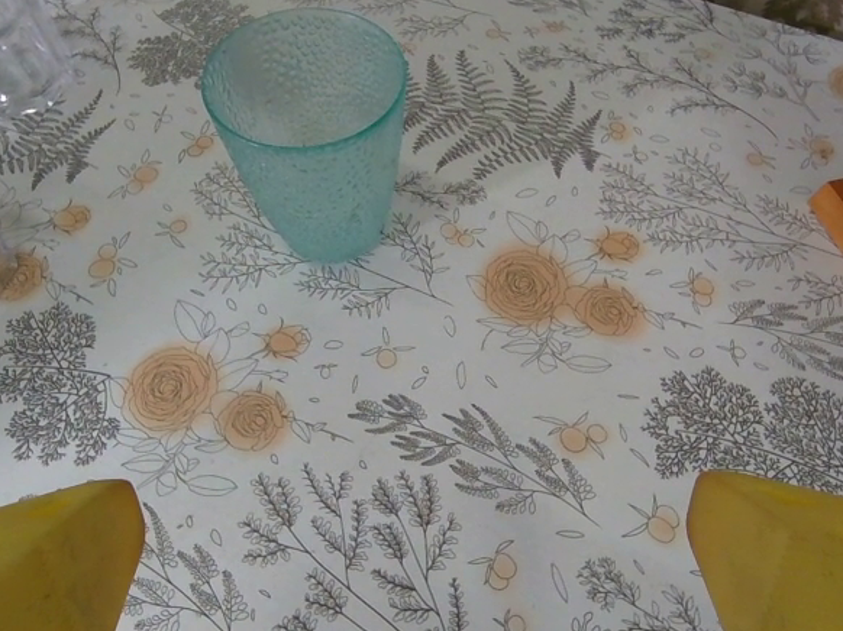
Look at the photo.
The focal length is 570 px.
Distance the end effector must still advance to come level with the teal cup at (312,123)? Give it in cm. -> about 19.6 centimeters
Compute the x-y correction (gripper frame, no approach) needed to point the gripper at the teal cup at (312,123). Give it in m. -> 0.044 meters left; 0.031 meters up
